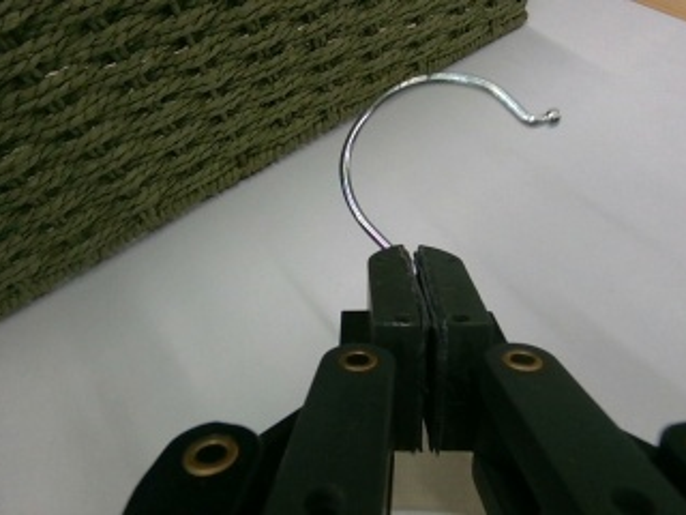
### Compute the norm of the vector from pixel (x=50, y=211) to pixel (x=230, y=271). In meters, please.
0.069

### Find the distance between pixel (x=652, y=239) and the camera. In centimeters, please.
17.4

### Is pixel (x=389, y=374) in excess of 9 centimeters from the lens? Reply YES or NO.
NO

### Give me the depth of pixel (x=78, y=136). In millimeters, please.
169

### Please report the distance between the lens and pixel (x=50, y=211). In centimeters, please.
17.9

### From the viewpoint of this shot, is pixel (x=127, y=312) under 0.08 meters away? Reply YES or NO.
NO

